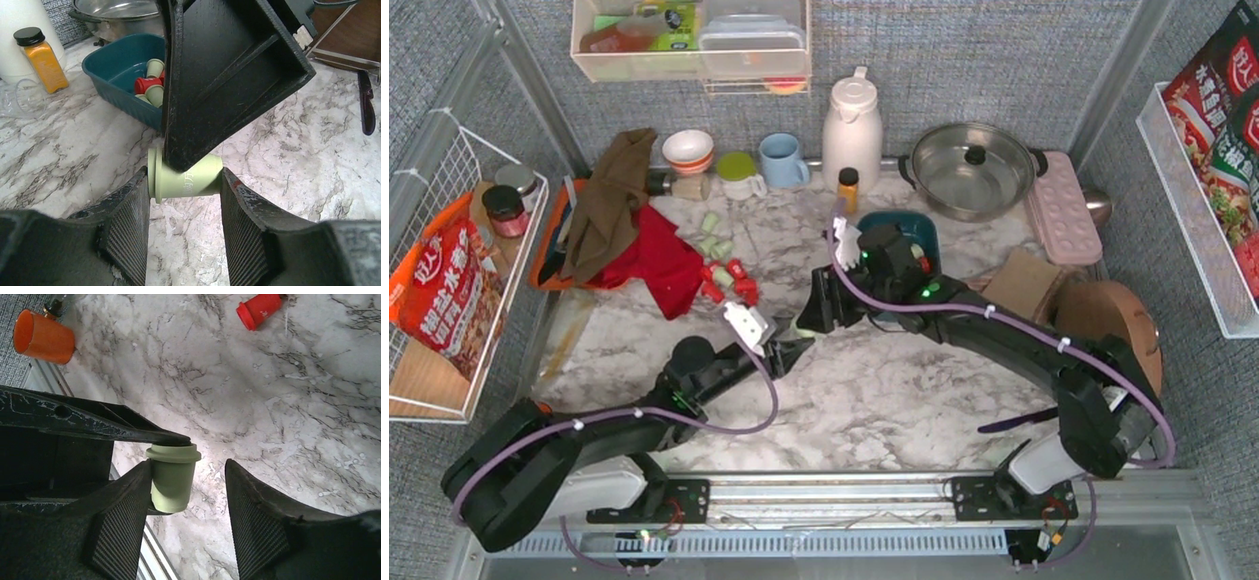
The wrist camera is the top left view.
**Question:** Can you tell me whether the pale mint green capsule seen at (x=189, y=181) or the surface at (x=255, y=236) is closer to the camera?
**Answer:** the surface at (x=255, y=236)

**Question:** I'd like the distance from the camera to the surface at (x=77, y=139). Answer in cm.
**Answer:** about 36.8 centimetres

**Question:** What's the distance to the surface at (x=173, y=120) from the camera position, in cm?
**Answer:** about 11.6 centimetres

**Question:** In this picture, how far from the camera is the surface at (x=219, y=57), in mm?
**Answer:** about 108 millimetres

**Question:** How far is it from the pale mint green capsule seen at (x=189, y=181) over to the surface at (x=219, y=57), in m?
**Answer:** about 0.067 metres

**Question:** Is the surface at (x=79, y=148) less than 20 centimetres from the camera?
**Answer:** no

